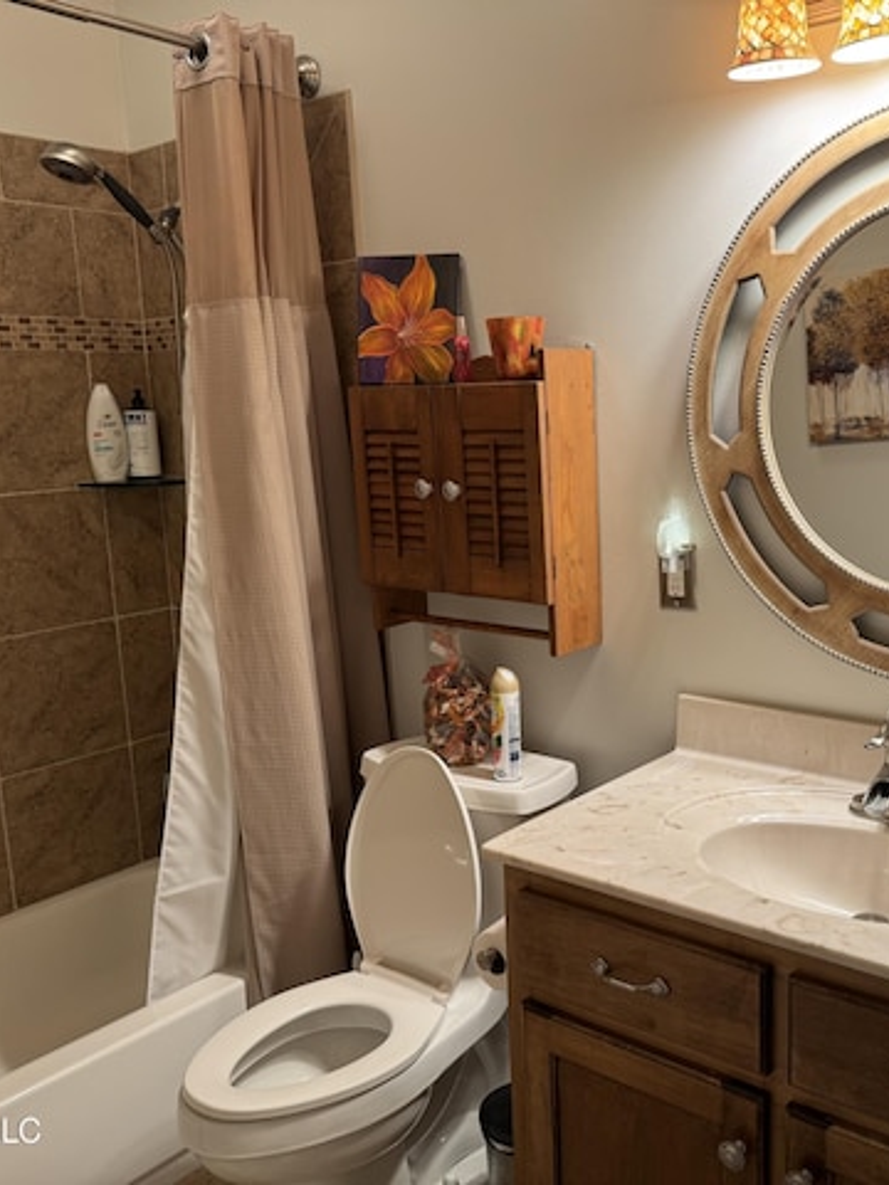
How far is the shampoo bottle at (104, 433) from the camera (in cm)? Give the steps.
Opposite edges: (101, 382), (110, 484)
Physical size ~ 24.3 cm
Size in pixels = sqrt((110 - 101)**2 + (484 - 382)**2) = 102 px
Focal length ~ 1130 px
Distance from the camera = focal length * physical size / size in pixels = 1130 * 24.3 / 102 = 269.2 cm
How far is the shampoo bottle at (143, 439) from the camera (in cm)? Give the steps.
Opposite edges: (138, 388), (147, 480)
Physical size ~ 22.3 cm
Size in pixels = sqrt((147 - 138)**2 + (480 - 388)**2) = 92 px
Distance from the camera = focal length * physical size / size in pixels = 1130 * 22.3 / 92 = 273.9 cm
